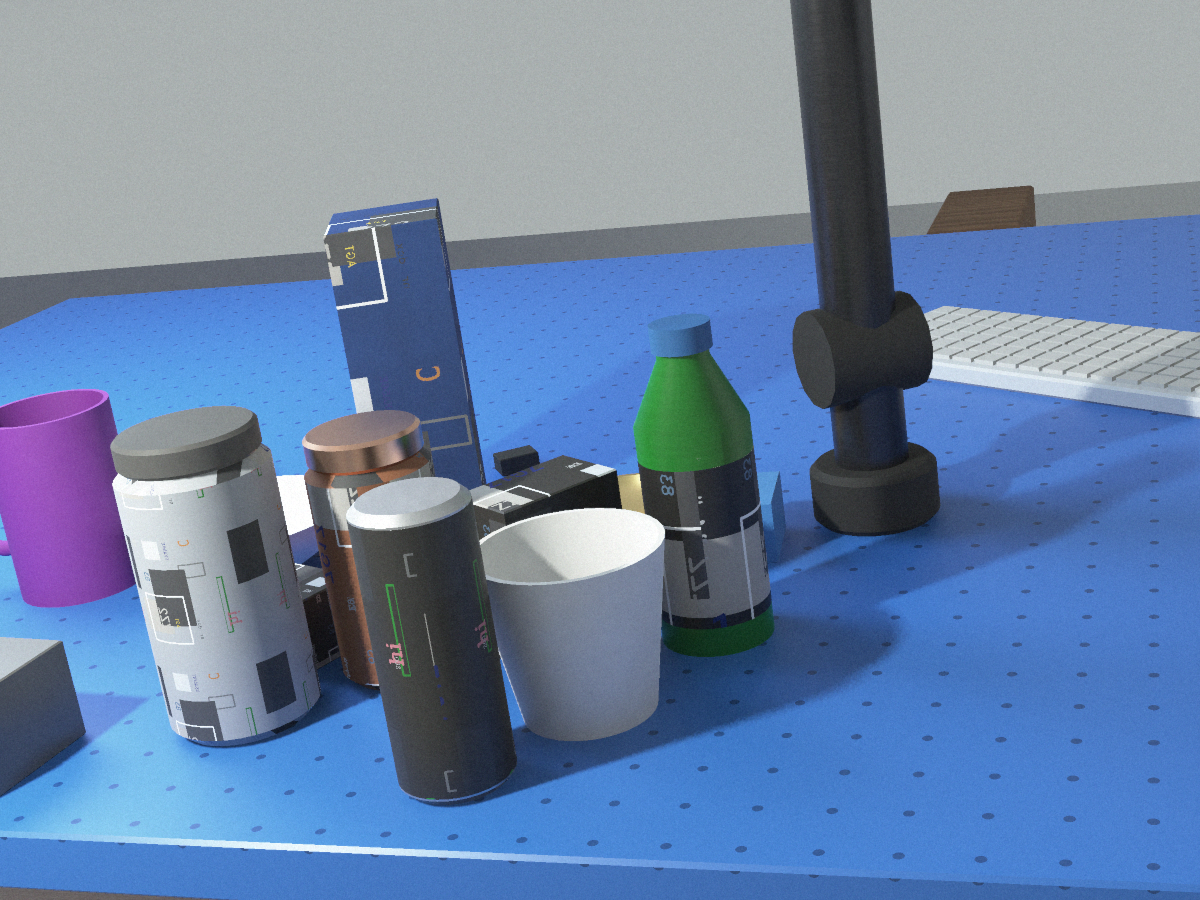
**In this picture, how far from the camera is the box seen at <405, 327> in inches? Just the number.**
39.6

**When you look at this picture and think about how far things are from the camera, which would you say is nearer, the can seen at <433, 639> or the spot at <1180, 371>?**
can seen at <433, 639>

**Please report the distance between the lens and the bottle seen at <702, 496>. Report lengths in inches. Just the number.**
31.9

**So how far is the spot at <1180, 371> from the keyboard seen at <1068, 359> in inches? Just the number.**
3.2

**Calculate the distance from the can seen at <433, 639> to the spot at <605, 491>. Report lengths in inches. Just the number.**
7.1

**Of the two, the keyboard seen at <1068, 359> and the spot at <309, 254>, which one is farther back?**
spot at <309, 254>

**Check if the spot at <370, 579> is closer to camera than the spot at <312, 646>. Write 1 for yes and 0 for no.**
1

**Could you work out the distance between the box seen at <405, 327> and the bottle seen at <702, 496> in inches? Just the number.**
10.7

